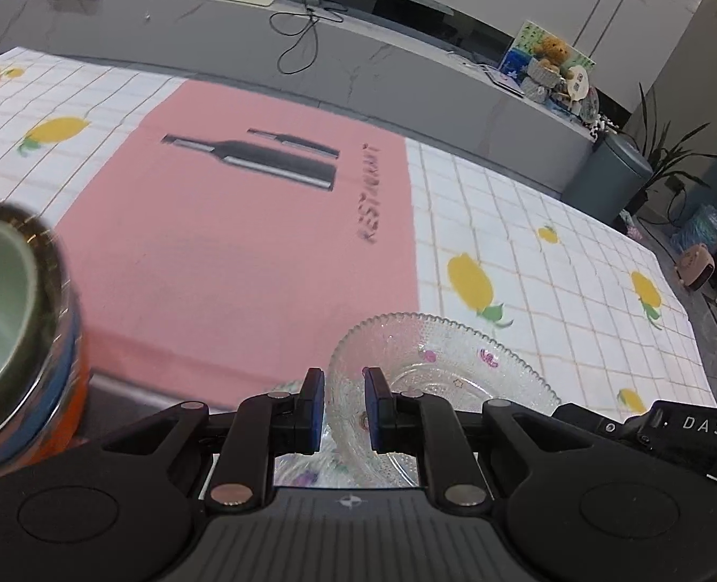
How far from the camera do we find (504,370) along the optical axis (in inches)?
8.19

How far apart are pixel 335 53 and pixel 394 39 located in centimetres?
23.4

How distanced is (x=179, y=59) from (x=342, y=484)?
151.9 cm

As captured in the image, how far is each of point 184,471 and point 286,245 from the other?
0.792 ft

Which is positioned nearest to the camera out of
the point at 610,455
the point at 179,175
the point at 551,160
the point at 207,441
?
the point at 610,455

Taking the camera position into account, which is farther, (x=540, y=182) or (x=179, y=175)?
(x=540, y=182)

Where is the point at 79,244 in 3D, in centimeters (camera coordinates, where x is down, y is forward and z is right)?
(-3.3, 23.5, -20.1)

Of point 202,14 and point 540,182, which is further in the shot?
point 540,182

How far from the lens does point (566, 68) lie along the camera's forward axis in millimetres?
1292

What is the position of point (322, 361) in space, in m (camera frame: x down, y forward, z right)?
(0.045, 0.251, -0.022)

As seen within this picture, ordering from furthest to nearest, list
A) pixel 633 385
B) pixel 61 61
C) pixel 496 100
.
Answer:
1. pixel 496 100
2. pixel 61 61
3. pixel 633 385

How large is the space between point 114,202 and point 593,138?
1.724 m

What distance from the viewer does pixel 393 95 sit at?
1313 mm

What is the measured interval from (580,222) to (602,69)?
54.73 inches

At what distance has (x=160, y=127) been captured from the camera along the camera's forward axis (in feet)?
1.124

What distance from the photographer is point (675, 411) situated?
123 millimetres

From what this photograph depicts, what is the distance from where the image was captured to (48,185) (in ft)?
0.833

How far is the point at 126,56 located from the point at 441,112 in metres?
1.237

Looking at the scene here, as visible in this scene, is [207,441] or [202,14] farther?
[202,14]

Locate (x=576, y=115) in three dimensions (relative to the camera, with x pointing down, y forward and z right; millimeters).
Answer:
(-733, 1378, 924)

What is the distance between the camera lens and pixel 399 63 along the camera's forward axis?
1218mm

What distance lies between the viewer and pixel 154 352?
213 mm

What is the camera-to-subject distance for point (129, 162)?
0.984 ft
